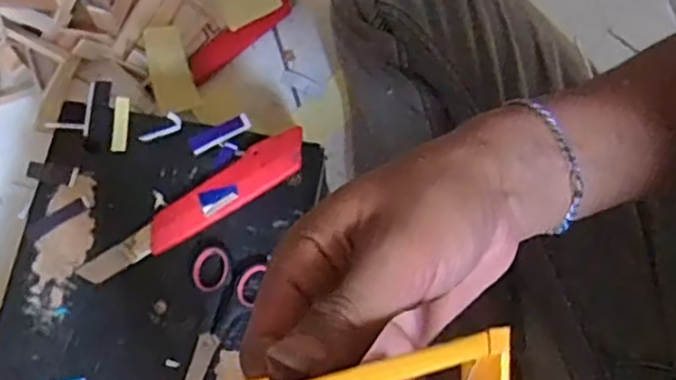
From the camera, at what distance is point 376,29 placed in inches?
22.20

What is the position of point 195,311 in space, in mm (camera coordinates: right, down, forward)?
(-99, 85, 483)

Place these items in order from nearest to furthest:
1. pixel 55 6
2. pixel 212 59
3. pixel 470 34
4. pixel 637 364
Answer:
pixel 637 364 < pixel 470 34 < pixel 55 6 < pixel 212 59

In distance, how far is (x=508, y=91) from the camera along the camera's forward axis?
0.541 metres

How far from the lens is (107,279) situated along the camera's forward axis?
0.491 m

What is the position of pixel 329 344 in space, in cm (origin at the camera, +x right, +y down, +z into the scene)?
(-0.3, 4.5, 20.4)

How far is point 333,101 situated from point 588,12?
0.282 m

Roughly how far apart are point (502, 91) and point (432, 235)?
0.338m

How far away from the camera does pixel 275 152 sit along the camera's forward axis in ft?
1.654

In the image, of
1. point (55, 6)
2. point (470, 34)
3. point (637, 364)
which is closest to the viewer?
point (637, 364)

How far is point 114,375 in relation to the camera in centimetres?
47.4

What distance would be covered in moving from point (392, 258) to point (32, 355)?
35.1 cm

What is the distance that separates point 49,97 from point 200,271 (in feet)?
0.850

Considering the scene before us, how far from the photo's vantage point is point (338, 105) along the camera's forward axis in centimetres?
67.6

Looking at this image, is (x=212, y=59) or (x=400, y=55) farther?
(x=212, y=59)

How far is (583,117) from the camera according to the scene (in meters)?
0.312

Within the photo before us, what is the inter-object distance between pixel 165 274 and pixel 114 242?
0.045 m

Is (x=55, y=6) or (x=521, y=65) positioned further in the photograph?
(x=55, y=6)

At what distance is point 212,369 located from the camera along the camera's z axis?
467 millimetres

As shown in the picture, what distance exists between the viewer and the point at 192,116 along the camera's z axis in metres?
0.656

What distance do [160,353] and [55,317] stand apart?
3.10 inches

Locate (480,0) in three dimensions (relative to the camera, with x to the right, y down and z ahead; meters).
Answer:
(0.110, -0.147, 0.536)

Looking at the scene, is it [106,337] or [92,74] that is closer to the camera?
[106,337]
